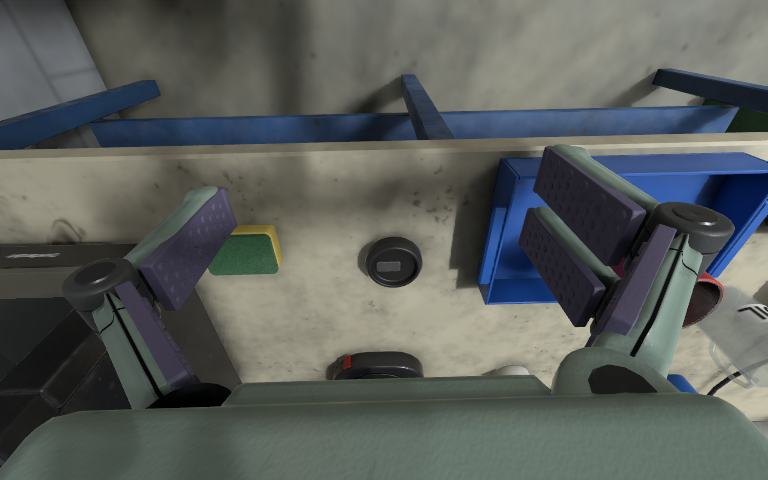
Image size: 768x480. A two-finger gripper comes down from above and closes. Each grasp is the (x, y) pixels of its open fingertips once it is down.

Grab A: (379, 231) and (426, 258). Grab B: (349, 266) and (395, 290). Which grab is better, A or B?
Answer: A

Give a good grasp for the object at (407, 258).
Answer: [[362, 258], [424, 253]]

